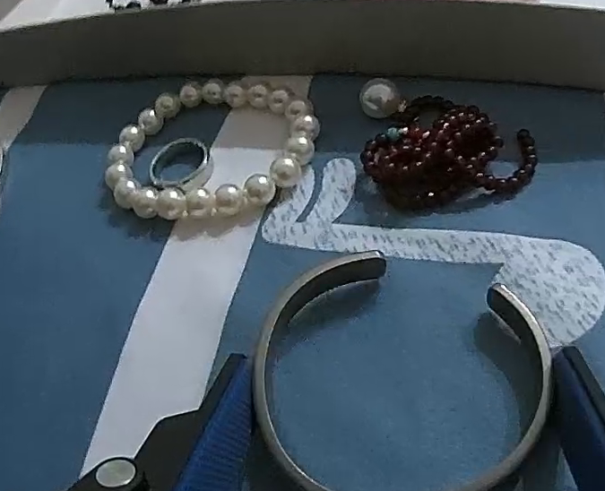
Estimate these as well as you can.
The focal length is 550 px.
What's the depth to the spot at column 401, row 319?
~0.14 m.
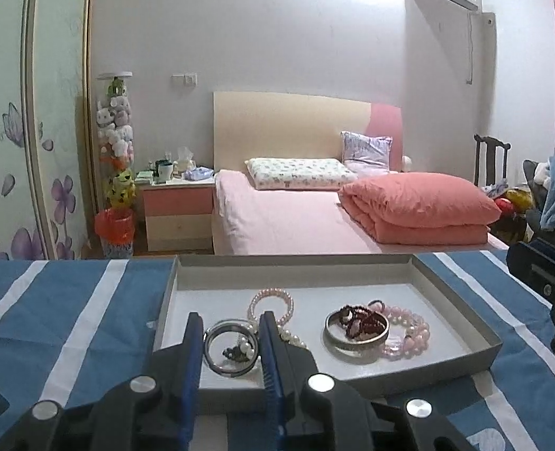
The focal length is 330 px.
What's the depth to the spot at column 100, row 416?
~0.05 m.
